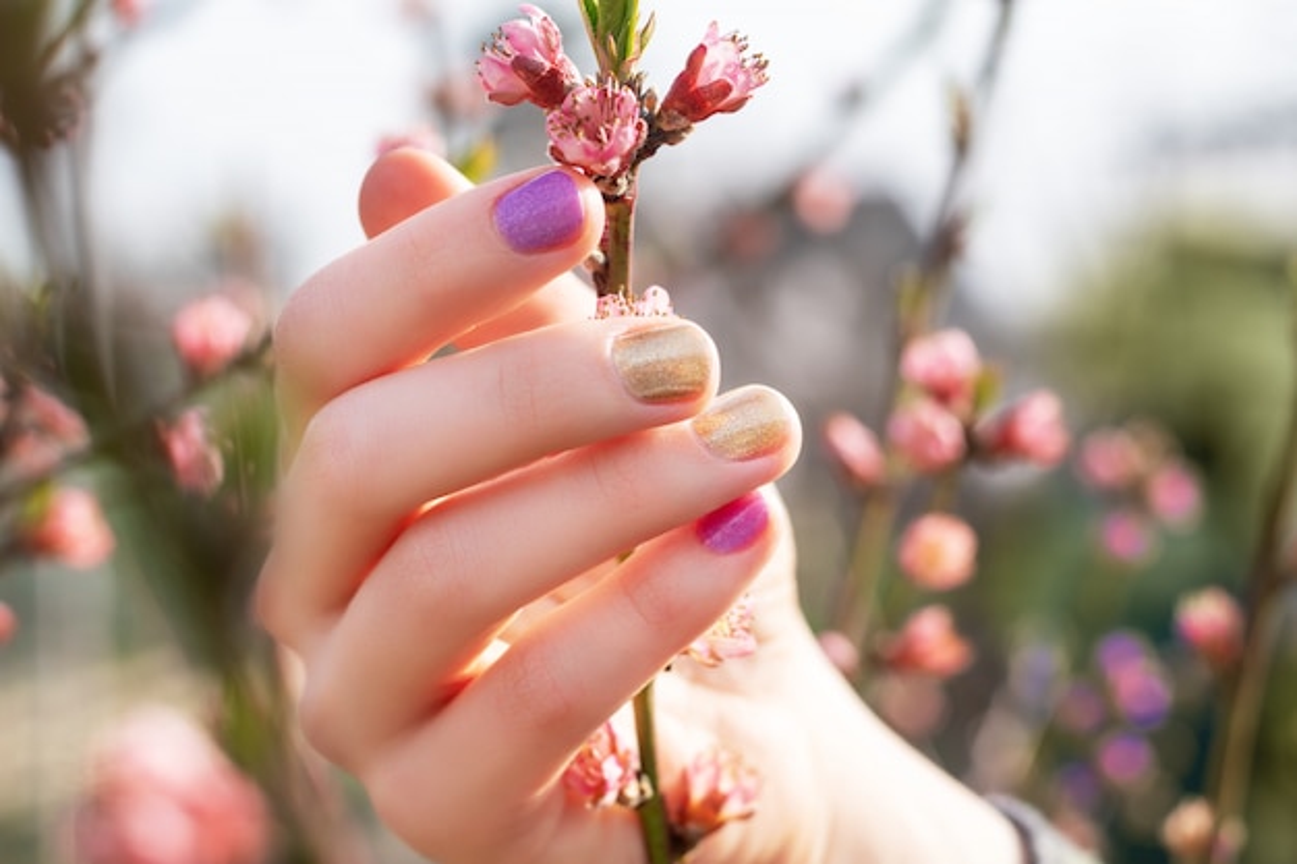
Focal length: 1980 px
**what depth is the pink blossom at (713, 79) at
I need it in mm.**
around 277 millimeters

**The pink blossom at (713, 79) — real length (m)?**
around 0.016 meters

